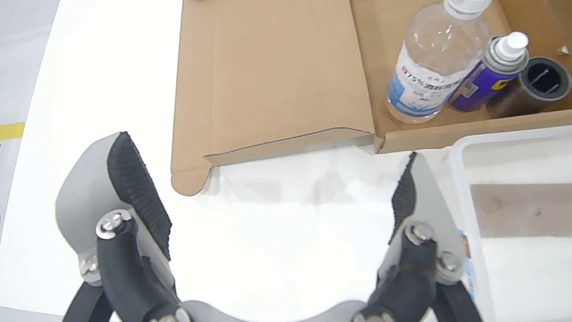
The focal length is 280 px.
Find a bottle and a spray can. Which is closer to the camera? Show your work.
Bottle: pixel (448, 34), depth: about 21.2 cm
Spray can: pixel (504, 56), depth: about 24.3 cm
Comparison: 21.2 < 24.3
Closer: bottle
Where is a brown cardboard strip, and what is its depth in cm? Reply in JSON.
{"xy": [510, 216], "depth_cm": 29.5}
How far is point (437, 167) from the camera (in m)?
0.33
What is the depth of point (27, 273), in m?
0.39
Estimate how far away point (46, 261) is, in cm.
39.1
